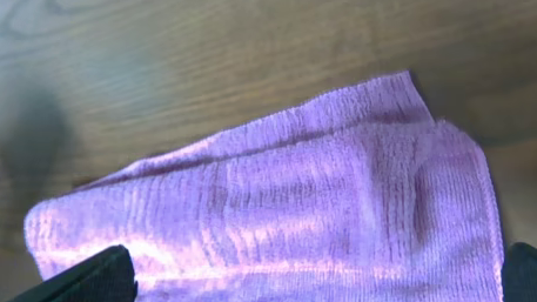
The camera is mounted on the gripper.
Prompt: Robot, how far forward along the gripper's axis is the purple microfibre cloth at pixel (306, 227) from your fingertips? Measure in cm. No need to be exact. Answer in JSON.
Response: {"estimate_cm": 9}

